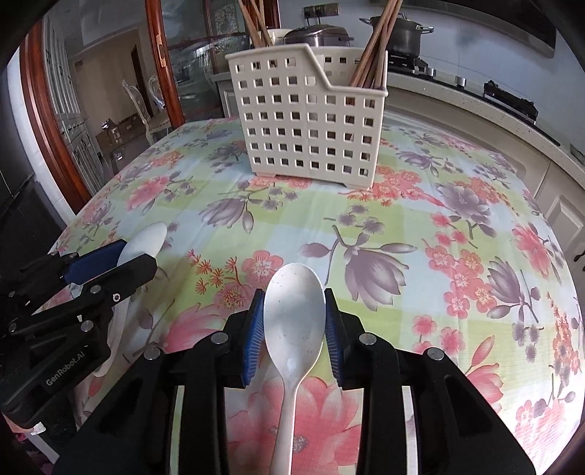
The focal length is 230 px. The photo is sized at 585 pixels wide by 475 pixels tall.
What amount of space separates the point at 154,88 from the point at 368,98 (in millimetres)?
3524

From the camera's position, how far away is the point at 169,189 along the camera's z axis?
0.272 meters

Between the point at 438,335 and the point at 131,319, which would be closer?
the point at 438,335

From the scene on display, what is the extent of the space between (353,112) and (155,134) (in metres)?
2.700

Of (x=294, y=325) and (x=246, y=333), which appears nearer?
(x=246, y=333)

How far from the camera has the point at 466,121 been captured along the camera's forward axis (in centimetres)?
39.0

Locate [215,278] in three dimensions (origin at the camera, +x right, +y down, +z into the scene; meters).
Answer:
(-0.063, 0.029, 0.170)

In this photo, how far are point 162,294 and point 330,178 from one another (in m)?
0.198

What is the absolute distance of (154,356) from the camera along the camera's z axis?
6.5 centimetres

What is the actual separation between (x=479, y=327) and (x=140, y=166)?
54.7 centimetres

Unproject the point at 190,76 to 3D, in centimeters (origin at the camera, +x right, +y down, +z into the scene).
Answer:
(-65.8, -105.2, 103.8)

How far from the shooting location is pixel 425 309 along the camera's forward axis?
13.7 centimetres

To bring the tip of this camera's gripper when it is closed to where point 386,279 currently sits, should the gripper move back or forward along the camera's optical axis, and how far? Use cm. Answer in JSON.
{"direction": "forward", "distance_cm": 2.8}

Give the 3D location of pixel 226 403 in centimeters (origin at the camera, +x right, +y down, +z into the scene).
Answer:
(-4.1, 9.9, 10.7)

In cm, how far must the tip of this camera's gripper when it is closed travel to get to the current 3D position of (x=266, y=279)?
4.4

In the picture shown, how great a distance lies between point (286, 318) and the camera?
0.413 feet

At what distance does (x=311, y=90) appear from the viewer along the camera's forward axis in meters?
0.165

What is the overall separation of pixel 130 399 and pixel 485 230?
303 millimetres

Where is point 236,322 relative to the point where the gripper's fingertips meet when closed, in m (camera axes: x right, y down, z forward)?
(-0.027, 0.000, -0.035)

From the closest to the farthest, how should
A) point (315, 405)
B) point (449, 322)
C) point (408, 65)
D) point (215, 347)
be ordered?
point (215, 347) < point (315, 405) < point (449, 322) < point (408, 65)

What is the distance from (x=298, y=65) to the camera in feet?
0.489

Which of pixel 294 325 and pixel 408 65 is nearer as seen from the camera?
pixel 294 325

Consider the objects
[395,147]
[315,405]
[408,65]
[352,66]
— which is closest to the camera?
[315,405]

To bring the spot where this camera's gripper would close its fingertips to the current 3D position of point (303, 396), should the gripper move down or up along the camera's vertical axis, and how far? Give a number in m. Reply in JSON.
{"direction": "down", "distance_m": 0.054}

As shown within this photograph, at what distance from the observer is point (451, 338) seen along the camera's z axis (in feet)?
0.390

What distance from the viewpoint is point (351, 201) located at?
0.722ft

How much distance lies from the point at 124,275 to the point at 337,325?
0.120 metres
